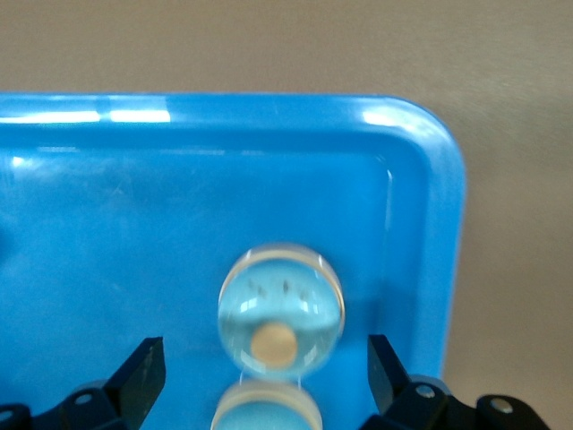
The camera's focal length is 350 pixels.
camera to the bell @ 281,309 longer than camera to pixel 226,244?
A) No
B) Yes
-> A
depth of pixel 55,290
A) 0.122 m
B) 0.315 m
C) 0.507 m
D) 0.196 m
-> D
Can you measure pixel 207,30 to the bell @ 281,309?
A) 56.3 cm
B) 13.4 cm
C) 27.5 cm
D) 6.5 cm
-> B
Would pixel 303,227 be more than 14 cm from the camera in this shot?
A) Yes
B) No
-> A
